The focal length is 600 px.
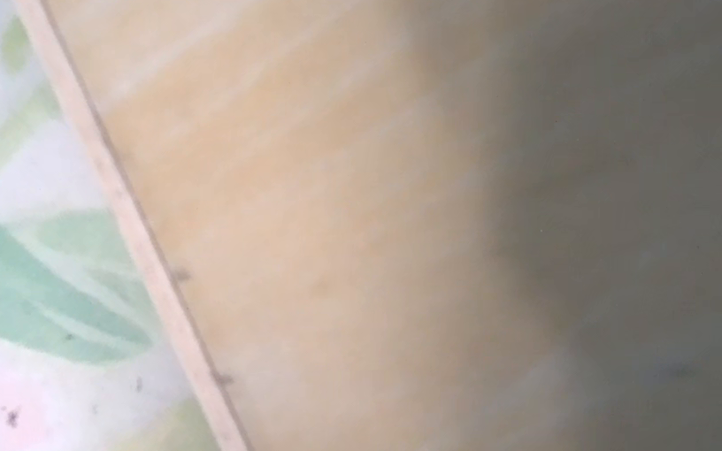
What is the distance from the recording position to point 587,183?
8.3 centimetres

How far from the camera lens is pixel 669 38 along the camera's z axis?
85 mm

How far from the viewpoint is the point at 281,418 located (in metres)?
0.082

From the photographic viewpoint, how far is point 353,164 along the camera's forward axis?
0.082m

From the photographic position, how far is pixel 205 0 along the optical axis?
82mm

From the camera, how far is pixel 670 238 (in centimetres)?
8.4

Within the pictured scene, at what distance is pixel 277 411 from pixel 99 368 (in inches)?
1.17

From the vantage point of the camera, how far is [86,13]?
8.2cm

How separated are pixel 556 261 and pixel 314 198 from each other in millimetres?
33

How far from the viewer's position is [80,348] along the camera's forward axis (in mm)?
87

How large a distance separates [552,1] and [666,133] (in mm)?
21

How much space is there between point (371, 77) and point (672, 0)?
38 millimetres

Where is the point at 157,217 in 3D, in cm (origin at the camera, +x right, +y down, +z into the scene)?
(-2.9, -0.1, 8.1)

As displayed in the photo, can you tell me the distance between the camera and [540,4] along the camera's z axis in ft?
0.276

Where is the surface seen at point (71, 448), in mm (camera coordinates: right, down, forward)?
(-46, 33, 86)

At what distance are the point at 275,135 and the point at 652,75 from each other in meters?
0.048

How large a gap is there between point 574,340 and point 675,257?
0.62 inches

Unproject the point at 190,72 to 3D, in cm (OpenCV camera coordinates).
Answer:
(-2.3, -1.9, 8.2)
